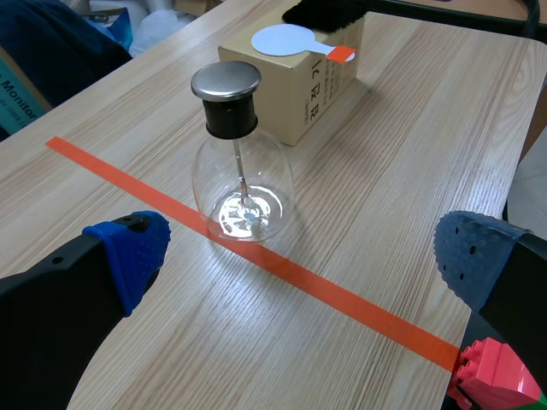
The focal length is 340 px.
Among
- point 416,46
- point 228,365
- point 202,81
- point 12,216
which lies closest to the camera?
point 202,81

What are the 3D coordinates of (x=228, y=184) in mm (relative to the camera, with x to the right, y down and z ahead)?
(-40, -24, 284)

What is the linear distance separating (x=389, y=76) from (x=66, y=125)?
46.5cm

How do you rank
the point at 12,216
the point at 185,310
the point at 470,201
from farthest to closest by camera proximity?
the point at 12,216
the point at 470,201
the point at 185,310

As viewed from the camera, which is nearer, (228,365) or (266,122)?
(228,365)

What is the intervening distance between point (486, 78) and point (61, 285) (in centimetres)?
56.0

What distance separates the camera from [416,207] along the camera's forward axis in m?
0.343

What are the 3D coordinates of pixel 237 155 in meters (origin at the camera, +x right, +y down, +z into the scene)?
(-0.031, -0.045, 0.268)

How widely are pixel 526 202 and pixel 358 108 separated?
43.94 inches

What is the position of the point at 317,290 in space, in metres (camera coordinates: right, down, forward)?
(0.036, 0.069, 0.296)

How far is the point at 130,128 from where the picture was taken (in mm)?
452

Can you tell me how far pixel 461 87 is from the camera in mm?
457

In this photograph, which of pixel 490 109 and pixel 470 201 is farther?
pixel 490 109

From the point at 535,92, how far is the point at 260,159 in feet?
1.334

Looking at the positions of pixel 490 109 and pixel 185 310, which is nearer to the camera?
pixel 185 310

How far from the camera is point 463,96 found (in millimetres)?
445

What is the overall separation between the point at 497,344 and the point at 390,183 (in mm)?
183

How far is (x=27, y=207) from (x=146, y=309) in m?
0.208

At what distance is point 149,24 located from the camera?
1.850 metres

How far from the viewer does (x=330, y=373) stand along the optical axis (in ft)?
0.836

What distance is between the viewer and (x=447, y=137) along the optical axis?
40.1cm

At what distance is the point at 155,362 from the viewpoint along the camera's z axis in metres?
0.268

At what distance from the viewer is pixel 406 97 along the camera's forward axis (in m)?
0.452
